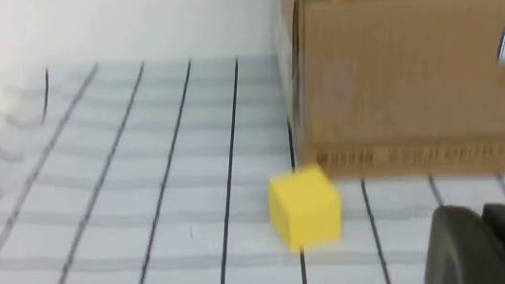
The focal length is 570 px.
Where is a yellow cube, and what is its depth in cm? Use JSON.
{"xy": [304, 203], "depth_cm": 35.5}
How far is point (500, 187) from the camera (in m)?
0.41
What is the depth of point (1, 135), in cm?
51.4
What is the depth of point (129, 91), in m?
0.57
